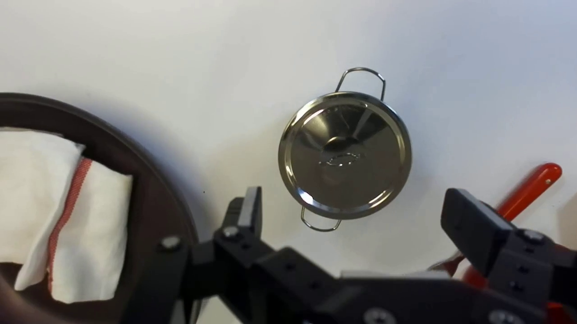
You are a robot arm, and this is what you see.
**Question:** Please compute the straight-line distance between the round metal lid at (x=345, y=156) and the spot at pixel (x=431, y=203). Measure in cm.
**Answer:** 12.2

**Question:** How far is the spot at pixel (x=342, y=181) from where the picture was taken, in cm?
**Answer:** 26.5

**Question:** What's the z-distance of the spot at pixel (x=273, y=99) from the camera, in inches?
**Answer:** 12.3

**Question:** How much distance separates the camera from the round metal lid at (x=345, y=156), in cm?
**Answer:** 26.1

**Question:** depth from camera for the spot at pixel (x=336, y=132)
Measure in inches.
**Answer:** 10.1

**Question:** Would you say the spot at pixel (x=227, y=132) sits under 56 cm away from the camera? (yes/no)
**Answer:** Yes

